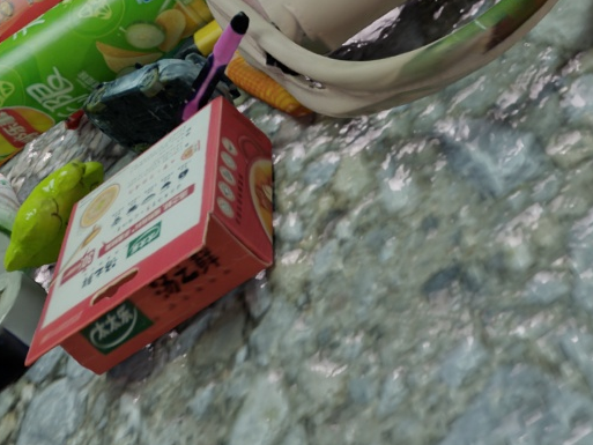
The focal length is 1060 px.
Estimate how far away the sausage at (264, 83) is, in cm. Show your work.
Edges: (231, 59), (310, 116)
Real span ≈ 5.6 cm
Apparent span = √((310 - 231)² + (116 - 59)²) = 97 px
Distance from the camera = focal length · real span / apparent span = 1060 · 5.6 / 97 = 61.2 cm
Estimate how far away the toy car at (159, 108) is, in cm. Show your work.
Edges: (96, 127), (209, 60)
Real span ≈ 8.0 cm
Apparent span = √((209 - 96)² + (127 - 60)²) = 131 px
Distance from the camera = focal length · real span / apparent span = 1060 · 8.0 / 131 = 64.7 cm
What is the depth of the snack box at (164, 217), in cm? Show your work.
Edges: (27, 354), (273, 166)
Real span ≈ 15.2 cm
Apparent span = √((273 - 27)² + (354 - 166)²) = 310 px
Distance from the camera = focal length · real span / apparent span = 1060 · 15.2 / 310 = 52.0 cm
